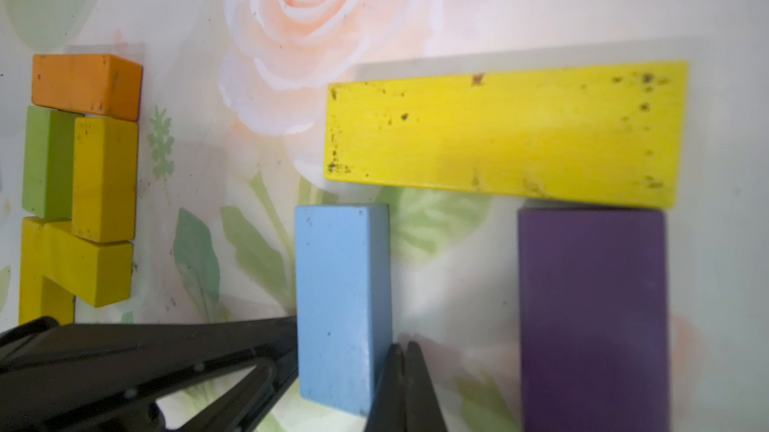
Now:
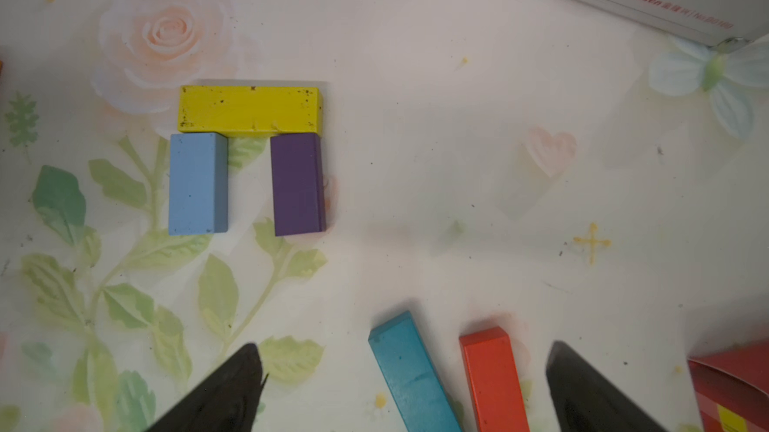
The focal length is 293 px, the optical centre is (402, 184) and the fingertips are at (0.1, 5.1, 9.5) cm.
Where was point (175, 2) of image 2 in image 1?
out of view
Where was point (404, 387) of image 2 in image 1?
out of view
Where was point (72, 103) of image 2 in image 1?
[202, 118]
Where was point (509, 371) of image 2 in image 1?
out of view
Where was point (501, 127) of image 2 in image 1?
out of view
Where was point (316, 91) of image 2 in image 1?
[680, 77]
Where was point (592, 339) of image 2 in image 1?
out of view
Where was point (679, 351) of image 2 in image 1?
out of view
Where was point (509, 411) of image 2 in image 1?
out of view
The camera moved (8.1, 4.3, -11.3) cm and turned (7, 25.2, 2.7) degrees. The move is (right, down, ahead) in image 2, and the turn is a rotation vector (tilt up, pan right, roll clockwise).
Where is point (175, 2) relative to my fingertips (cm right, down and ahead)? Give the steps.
In image 1: out of view, so can't triangulate
Depth ≈ 20.7 cm
Right of the camera ≈ -16.1 cm
Down from the camera ≈ -12.1 cm
Offset = (right, down, depth) − fingertips = (-16.1, -12.1, 20.7) − (0.1, 5.1, 9.5) = (-16.2, -17.2, 11.2) cm
Between the fingers? no
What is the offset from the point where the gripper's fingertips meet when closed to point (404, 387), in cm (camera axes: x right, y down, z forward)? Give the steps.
In image 1: out of view, so can't triangulate
Depth ≈ 17.6 cm
Right of the camera ≈ 0.1 cm
Down from the camera ≈ 11.3 cm
Offset = (right, down, depth) − fingertips = (0.1, 11.3, 17.6) − (0.1, 5.1, 9.5) = (0.0, 6.2, 8.1) cm
Between the fingers? no
